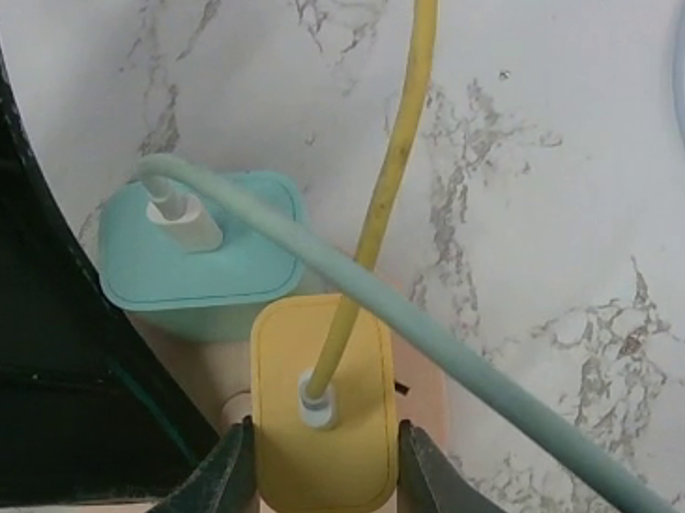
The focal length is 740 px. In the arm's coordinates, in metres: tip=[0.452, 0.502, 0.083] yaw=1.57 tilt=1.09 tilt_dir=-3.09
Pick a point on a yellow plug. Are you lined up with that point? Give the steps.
Yellow plug: at (315, 472)
Spot straight below the gripper: (329, 444)
Error right in the picture ≈ -0.001 m
Error up in the picture ≈ -0.006 m
Picture right, in the arm's axes = (cos(yaw), sin(yaw)) = (cos(1.57), sin(1.57)) = (0.001, 1.000)
Picture up, in the arm's axes = (-sin(yaw), cos(yaw)) = (-1.000, 0.001)
Move = error right × picture right + error up × picture up = -0.001 × (0.001, 1.000) + (-0.006) × (-1.000, 0.001) = (0.006, -0.001) m
Goal = tip + move = (0.452, 0.502) + (0.006, -0.001) = (0.458, 0.501) m
Length of the move = √(0.006² + (-0.001)²) = 0.006 m
Lined up (within 0.02 m)? 0.006 < 0.02, so yes
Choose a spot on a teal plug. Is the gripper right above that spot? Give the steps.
Teal plug: at (203, 294)
Spot straight below the gripper: (329, 444)
Error right in the picture ≈ -0.024 m
Error up in the picture ≈ 0.029 m
Picture right, in the arm's axes = (cos(yaw), sin(yaw)) = (cos(1.57), sin(1.57)) = (0.001, 1.000)
Picture up, in the arm's axes = (-sin(yaw), cos(yaw)) = (-1.000, 0.001)
Move = error right × picture right + error up × picture up = -0.024 × (0.001, 1.000) + 0.029 × (-1.000, 0.001) = (-0.029, -0.024) m
Goal = tip + move = (0.452, 0.502) + (-0.029, -0.024) = (0.423, 0.478) m
Length of the move = √((-0.029)² + (-0.024)²) = 0.038 m
Lined up (within 0.02 m)? 0.038 ≥ 0.02, so no
